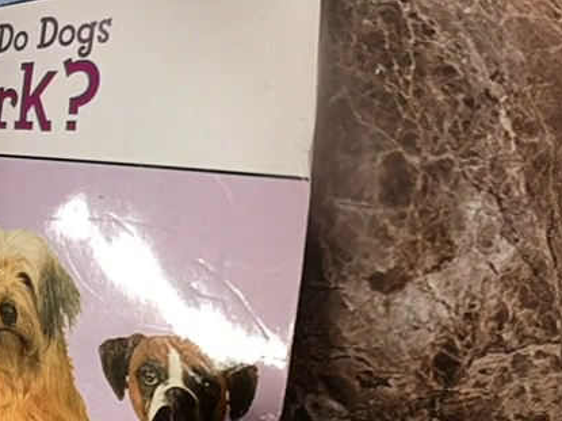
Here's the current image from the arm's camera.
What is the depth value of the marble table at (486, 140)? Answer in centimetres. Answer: 8.9 centimeters
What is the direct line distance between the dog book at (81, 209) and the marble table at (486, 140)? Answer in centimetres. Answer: 8.8 centimeters
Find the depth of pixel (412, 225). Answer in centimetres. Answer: 9.2 centimeters
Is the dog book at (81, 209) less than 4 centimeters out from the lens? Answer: No
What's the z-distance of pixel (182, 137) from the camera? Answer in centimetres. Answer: 9.1 centimeters
